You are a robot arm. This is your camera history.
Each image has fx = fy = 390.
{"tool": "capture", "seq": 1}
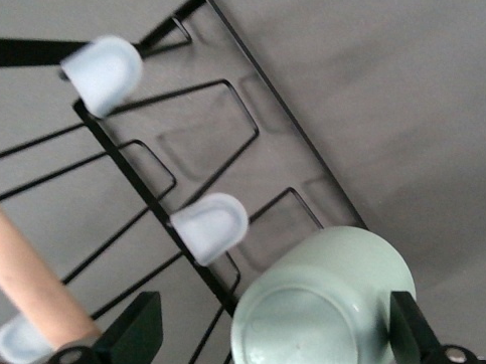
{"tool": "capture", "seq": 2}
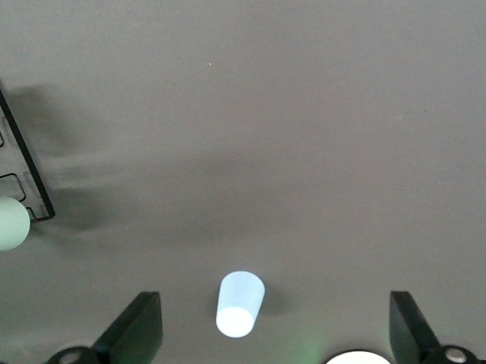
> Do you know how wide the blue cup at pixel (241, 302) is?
Roughly 68 millimeters.
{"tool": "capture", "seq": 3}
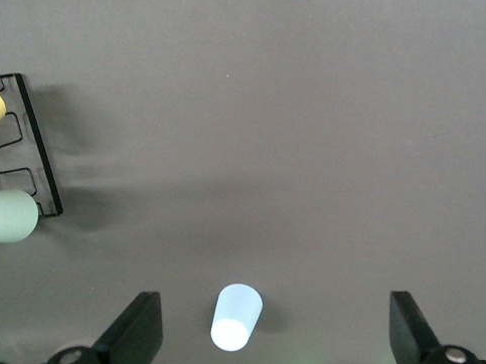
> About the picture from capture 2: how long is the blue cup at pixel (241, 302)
My estimate is 106 millimeters.
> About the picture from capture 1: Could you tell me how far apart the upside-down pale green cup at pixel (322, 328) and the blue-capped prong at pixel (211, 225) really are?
56 millimeters
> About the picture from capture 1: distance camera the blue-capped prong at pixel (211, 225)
Maybe 136 millimeters.
